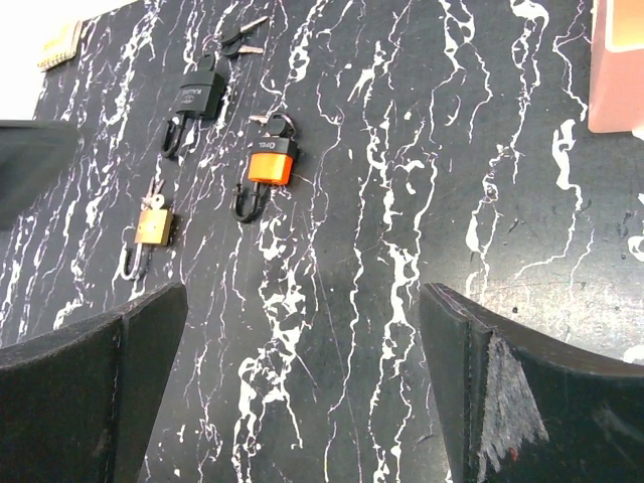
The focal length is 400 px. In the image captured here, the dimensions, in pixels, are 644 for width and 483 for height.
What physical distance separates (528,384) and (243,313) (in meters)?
0.327

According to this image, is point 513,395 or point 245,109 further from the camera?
point 245,109

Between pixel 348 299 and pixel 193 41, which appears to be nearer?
pixel 348 299

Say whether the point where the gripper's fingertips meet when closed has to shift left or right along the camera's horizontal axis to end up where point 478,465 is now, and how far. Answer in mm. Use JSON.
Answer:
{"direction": "right", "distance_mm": 46}

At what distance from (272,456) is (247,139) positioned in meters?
0.311

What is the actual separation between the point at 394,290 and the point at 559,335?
0.115 meters

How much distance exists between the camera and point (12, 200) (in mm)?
196

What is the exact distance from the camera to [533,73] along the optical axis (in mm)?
300

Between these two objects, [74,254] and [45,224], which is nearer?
[74,254]

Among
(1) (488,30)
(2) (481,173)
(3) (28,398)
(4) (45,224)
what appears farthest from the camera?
(4) (45,224)

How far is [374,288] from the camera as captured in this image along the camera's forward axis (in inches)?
12.63

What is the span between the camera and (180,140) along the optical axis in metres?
0.481

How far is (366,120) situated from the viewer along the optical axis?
362mm

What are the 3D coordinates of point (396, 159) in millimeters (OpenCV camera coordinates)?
(63, -73, 338)

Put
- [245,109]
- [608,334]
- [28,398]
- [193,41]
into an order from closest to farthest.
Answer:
[28,398] → [608,334] → [245,109] → [193,41]

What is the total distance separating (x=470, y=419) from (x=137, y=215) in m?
0.478

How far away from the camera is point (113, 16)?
0.643 m

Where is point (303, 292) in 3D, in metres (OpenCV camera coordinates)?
(-0.017, 0.042, 0.351)

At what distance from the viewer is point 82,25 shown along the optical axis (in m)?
0.685

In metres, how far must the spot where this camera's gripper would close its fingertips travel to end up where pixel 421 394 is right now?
0.182

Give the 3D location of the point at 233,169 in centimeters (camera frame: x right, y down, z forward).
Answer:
(-9.6, -8.2, 42.7)

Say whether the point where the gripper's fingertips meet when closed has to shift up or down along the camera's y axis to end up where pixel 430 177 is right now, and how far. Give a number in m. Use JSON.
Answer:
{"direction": "up", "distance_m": 0.071}

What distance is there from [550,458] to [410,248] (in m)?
0.248

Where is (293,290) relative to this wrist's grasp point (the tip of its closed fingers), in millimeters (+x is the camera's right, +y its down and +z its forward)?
(-18, 24, 208)

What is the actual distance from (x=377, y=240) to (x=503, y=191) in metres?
0.102

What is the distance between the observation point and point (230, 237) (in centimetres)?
40.7

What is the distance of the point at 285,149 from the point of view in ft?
1.232
